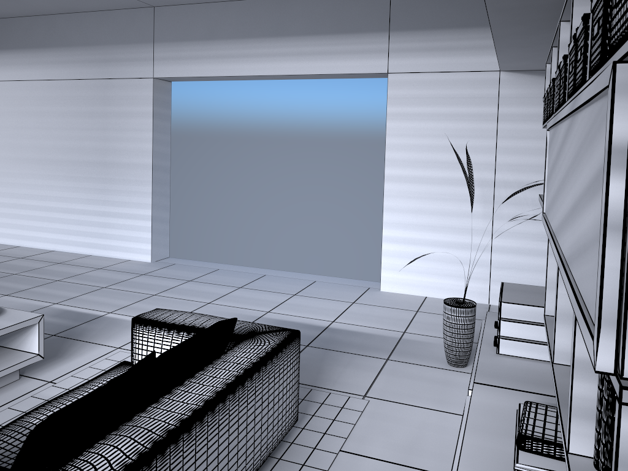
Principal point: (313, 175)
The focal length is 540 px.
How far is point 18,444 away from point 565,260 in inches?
81.9

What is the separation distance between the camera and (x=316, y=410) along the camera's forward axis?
9.90ft

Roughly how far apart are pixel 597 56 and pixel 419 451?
226cm

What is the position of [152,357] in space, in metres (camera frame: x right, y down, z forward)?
(-0.60, 0.68, 2.02)

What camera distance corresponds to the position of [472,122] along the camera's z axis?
516 cm

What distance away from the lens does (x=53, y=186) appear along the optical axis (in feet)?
23.1

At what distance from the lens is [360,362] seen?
372 cm

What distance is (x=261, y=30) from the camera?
19.4 ft

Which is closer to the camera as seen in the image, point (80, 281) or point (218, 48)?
point (80, 281)

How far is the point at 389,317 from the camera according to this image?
15.4 ft

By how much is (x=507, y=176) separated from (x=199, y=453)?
4.01m

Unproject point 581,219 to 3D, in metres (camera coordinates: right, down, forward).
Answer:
(0.50, 0.08, 1.02)

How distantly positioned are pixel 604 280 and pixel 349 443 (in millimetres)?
2350

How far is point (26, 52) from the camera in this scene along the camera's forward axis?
280 inches

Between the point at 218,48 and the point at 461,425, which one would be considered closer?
the point at 461,425

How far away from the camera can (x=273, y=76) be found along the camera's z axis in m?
5.95

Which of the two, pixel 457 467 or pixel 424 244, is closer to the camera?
pixel 457 467

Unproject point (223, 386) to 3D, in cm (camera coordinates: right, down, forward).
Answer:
(-35, 81, 208)

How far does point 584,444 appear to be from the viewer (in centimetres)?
121

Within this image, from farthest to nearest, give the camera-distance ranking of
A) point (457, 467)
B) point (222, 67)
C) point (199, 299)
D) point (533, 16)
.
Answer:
point (222, 67) → point (199, 299) → point (533, 16) → point (457, 467)

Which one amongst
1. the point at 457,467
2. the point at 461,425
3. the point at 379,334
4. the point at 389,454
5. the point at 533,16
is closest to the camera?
the point at 457,467

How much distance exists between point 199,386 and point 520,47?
3.15 m

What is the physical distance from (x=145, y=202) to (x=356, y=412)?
432cm
